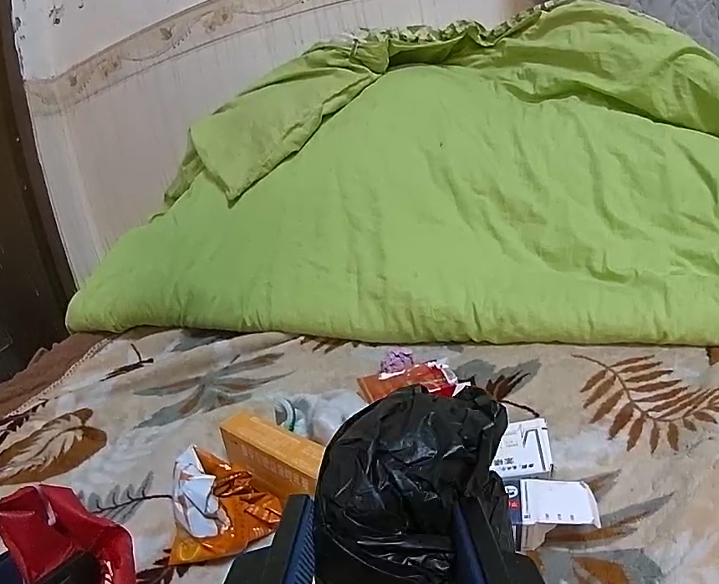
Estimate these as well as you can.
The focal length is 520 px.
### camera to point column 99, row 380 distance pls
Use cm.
around 59.4 cm

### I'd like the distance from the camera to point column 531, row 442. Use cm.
around 32.6 cm

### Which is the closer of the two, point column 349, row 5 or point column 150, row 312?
point column 150, row 312

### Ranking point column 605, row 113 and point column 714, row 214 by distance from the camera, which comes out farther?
point column 605, row 113

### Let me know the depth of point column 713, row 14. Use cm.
around 58.8 cm

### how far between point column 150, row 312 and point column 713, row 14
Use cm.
around 97.2 cm

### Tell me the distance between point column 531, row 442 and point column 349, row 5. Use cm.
around 86.6 cm

